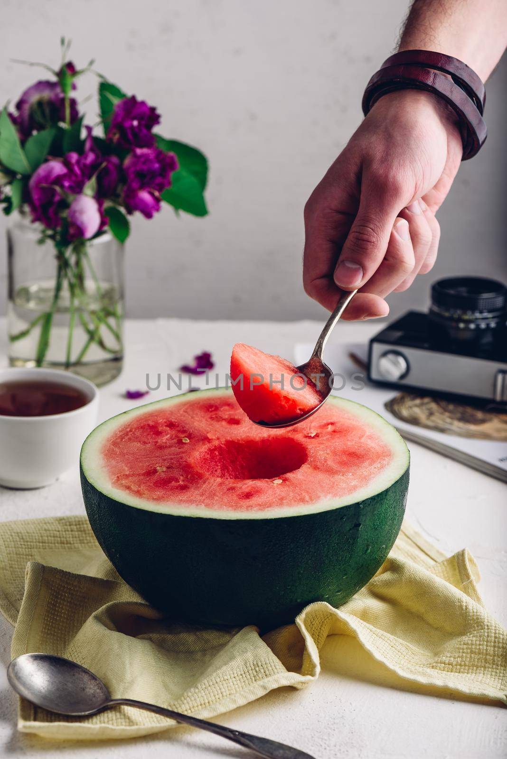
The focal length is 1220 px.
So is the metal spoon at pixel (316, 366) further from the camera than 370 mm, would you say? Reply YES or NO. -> YES
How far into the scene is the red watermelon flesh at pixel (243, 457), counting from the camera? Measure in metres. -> 0.811
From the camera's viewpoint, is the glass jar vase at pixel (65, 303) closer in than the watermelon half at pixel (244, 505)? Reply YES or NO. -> NO
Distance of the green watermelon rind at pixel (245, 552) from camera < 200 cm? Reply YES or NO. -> YES
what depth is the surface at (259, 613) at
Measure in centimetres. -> 72.9
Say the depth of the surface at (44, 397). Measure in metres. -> 0.940
